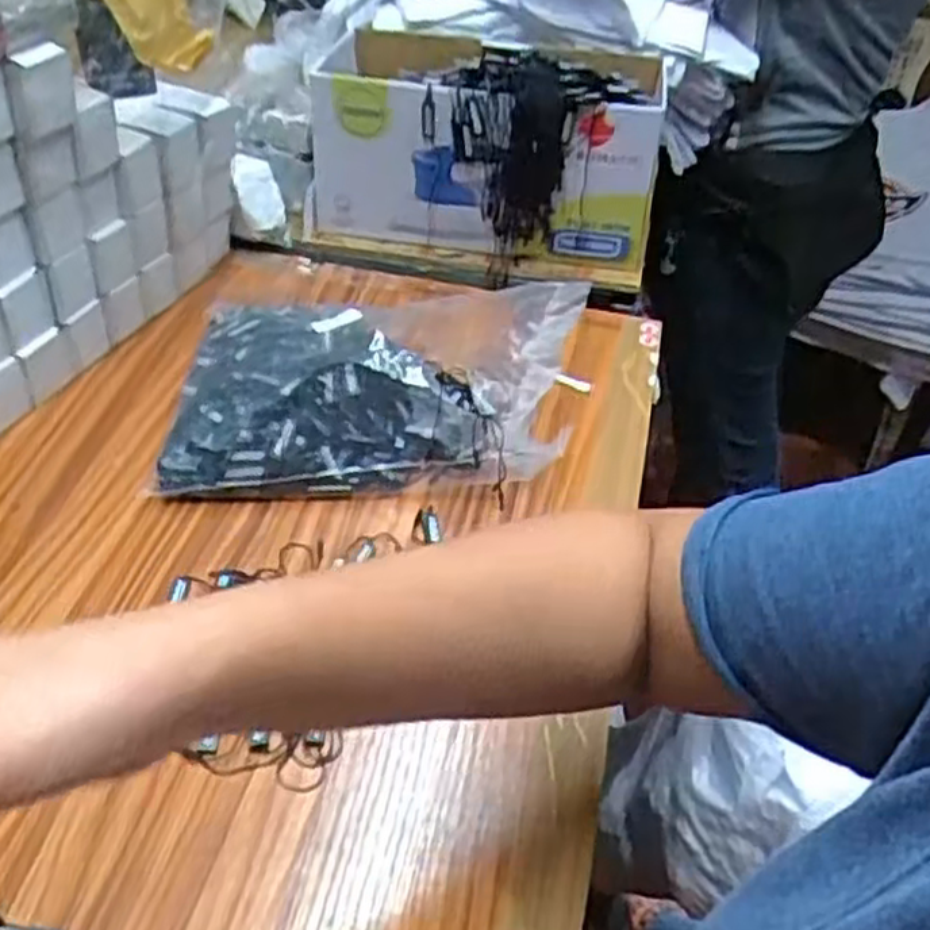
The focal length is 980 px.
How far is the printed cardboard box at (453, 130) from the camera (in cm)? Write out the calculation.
Edge pixels: (311, 129), (655, 166)
Real size ≈ 28.6 cm
Size in pixels = √((655 - 311)² + (166 - 129)²) = 346 px
Depth = focal length × real size / size in pixels = 980 × 28.6 / 346 = 81.0 cm
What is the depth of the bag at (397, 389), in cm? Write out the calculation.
Edge pixels: (156, 459), (567, 431)
Real size ≈ 27.0 cm
Size in pixels = √((567 - 156)² + (459 - 431)²) = 412 px
Depth = focal length × real size / size in pixels = 980 × 27.0 / 412 = 64.2 cm
